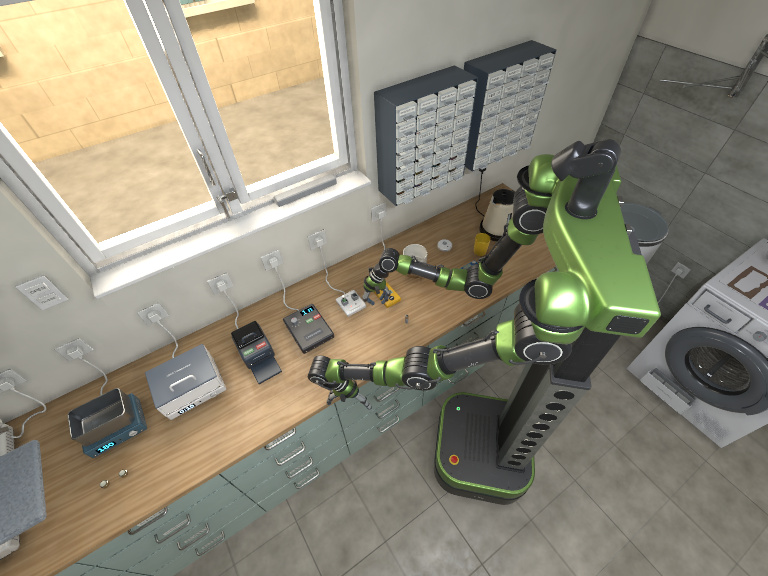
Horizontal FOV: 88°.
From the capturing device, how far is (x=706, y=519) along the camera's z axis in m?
1.997

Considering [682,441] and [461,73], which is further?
[682,441]

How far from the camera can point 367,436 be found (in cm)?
211.0

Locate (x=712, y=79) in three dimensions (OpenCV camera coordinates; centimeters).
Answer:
(163.1, -103.5, 197.0)

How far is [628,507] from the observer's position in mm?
2041

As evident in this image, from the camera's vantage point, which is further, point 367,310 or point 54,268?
point 367,310

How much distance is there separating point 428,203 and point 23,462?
75.09 inches

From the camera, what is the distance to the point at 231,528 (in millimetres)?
1864

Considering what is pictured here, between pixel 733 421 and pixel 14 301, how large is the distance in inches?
124.19

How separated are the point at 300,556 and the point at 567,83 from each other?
276.3 cm

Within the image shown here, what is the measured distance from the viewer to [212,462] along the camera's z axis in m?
1.375

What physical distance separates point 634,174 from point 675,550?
2.079 metres

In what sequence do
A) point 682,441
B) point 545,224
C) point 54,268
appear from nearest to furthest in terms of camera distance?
point 545,224 < point 54,268 < point 682,441

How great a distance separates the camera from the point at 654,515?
79.33 inches

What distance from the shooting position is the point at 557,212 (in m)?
0.900

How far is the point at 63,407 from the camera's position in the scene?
4.990 ft

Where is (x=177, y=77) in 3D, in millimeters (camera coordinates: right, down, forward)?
(-601, -613, 1156)

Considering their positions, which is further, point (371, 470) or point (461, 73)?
point (371, 470)

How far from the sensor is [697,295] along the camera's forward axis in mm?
1934

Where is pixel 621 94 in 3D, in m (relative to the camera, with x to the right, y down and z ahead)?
(1.413, -1.151, 2.360)

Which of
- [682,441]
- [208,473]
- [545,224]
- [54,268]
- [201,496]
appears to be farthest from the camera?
[682,441]

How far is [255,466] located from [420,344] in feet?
2.707

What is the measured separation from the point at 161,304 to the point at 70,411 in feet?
1.495
